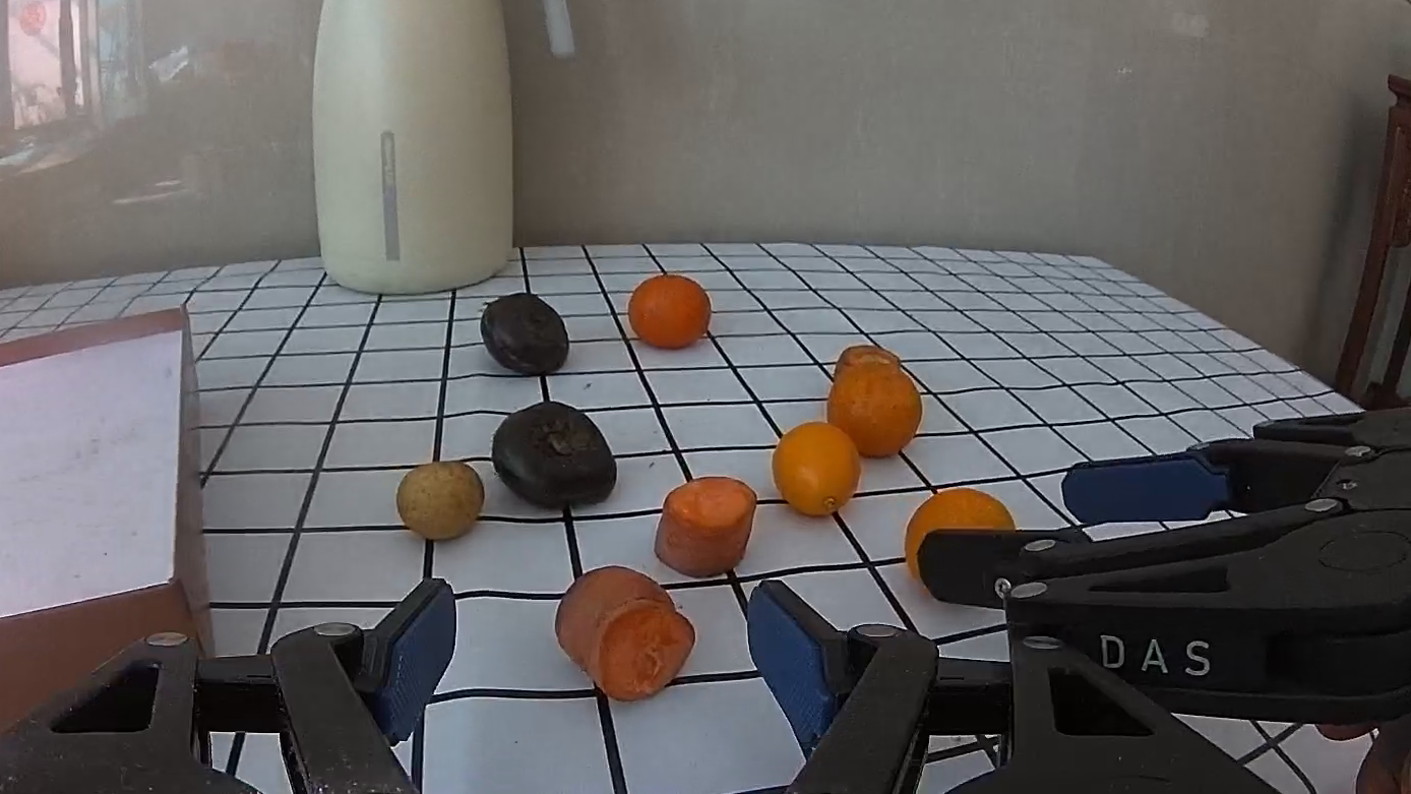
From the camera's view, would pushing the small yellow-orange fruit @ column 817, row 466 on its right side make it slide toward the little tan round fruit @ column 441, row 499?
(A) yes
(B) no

A

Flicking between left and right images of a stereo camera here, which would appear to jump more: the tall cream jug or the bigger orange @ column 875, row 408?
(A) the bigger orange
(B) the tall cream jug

A

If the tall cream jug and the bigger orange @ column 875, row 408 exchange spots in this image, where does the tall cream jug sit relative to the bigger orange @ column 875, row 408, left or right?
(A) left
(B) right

B

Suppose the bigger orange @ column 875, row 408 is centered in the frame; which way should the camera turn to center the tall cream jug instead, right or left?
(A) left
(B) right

A

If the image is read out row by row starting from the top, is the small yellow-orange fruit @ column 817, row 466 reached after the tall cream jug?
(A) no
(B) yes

B

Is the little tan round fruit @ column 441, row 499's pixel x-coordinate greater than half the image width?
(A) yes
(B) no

B

